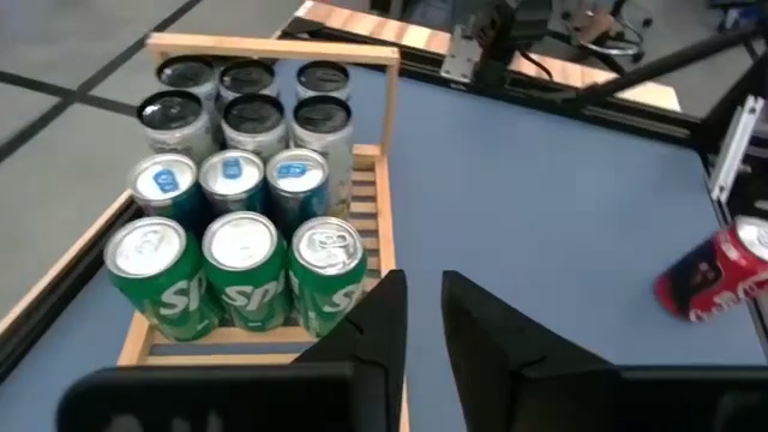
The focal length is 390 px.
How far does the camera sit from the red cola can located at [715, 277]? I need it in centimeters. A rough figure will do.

39

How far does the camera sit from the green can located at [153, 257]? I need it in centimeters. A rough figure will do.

29

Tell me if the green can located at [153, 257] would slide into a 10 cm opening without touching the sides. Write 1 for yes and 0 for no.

1

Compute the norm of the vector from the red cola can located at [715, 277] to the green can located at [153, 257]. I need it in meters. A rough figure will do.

0.52

